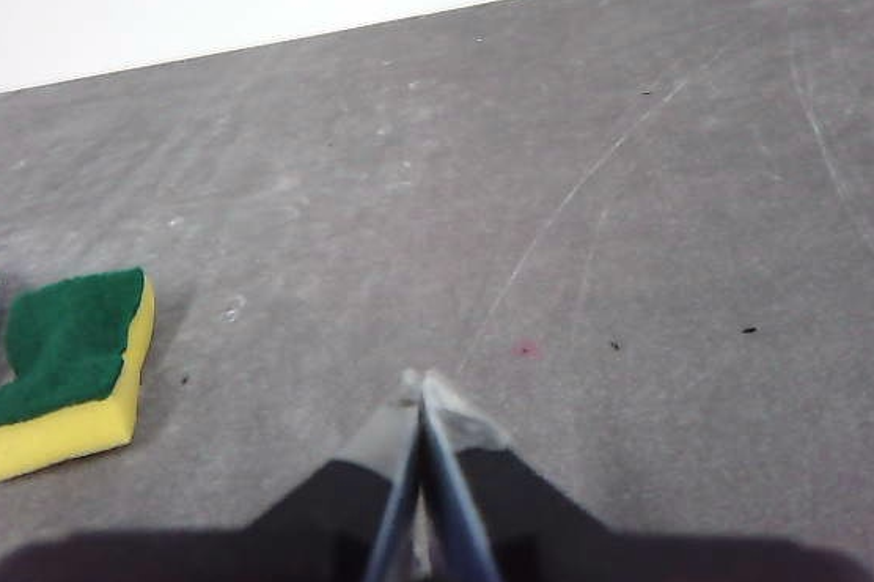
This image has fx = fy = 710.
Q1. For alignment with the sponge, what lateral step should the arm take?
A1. Left by 0.156 m

